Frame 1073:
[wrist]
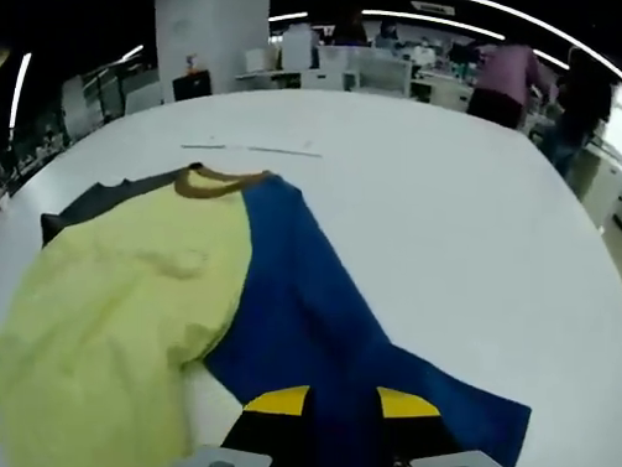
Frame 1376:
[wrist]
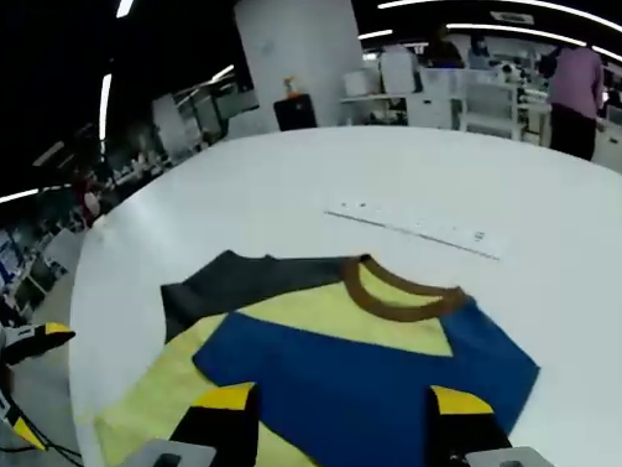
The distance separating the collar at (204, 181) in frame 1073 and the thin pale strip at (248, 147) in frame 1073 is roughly five inches.
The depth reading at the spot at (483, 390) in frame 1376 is six inches.
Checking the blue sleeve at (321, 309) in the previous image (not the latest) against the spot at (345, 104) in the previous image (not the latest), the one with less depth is the blue sleeve at (321, 309) in the previous image (not the latest).
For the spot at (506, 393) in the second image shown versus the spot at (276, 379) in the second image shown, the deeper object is the spot at (276, 379) in the second image shown.
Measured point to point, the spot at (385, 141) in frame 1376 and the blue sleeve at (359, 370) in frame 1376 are twenty-eight inches apart.
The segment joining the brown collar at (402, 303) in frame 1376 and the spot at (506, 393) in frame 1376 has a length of five inches.
